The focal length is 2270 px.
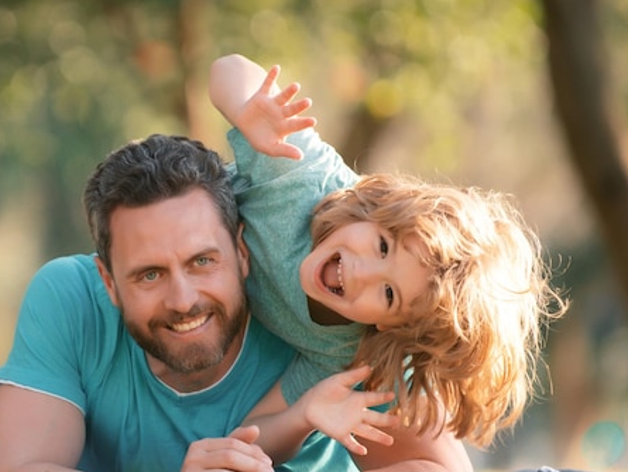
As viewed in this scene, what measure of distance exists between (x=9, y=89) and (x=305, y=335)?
39.2 ft

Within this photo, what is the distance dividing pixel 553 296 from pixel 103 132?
44.1 feet

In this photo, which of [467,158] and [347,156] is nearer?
[347,156]

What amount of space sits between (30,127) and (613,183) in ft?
23.1

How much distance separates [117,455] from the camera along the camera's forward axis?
7.21 m

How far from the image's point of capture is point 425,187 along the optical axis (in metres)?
6.87

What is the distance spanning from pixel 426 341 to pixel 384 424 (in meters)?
0.44

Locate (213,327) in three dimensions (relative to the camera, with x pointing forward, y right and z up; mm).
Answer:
(6775, -299, -271)

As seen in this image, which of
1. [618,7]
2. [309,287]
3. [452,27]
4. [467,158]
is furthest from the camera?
[467,158]

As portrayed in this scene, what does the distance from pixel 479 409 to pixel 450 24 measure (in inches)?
451

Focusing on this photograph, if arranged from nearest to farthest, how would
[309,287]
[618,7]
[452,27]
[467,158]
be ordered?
1. [309,287]
2. [452,27]
3. [618,7]
4. [467,158]

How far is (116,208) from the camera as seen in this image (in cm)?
686

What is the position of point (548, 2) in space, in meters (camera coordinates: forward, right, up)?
(15.23, 1.57, 1.56)

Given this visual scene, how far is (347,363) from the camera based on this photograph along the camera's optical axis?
6.79m

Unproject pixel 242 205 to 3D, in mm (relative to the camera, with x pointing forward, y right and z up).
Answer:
(7091, -225, 95)

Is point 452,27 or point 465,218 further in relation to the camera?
point 452,27

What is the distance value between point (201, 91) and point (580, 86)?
391 cm

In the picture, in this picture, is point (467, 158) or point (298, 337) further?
point (467, 158)

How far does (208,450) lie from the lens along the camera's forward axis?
6148mm

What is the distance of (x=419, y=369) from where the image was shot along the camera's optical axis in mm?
6623

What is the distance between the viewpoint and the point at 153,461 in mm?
7146

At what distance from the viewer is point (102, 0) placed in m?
18.0

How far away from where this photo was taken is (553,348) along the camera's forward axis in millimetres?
39037
